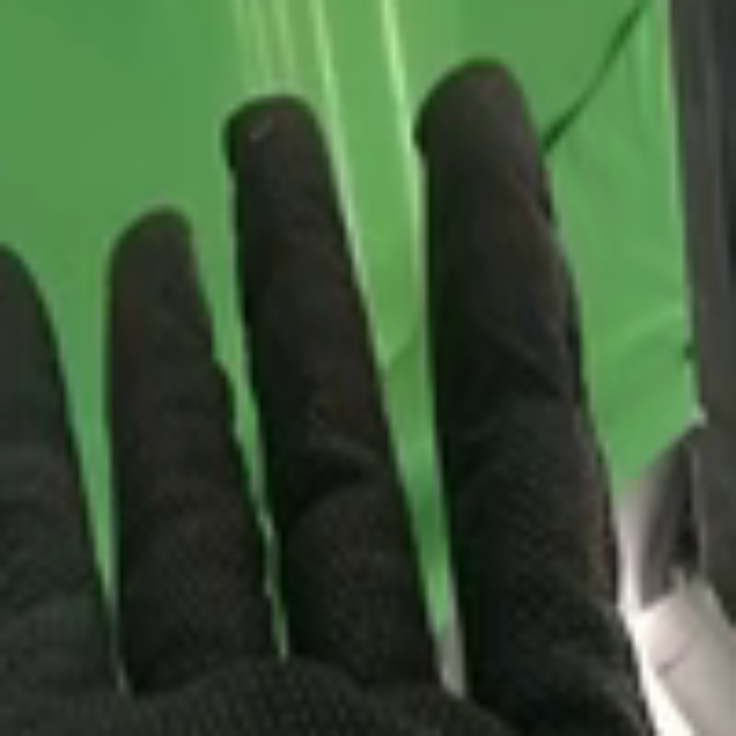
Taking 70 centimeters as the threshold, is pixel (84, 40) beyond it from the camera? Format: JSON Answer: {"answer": true}
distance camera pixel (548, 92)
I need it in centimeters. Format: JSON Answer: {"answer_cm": 145.9}
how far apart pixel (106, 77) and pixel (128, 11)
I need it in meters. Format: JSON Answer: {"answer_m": 0.069}
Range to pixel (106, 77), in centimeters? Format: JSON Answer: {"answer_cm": 127.2}
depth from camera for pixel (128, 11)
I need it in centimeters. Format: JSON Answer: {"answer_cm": 126.5}
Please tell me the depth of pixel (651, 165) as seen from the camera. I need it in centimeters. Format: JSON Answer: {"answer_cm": 153.0}
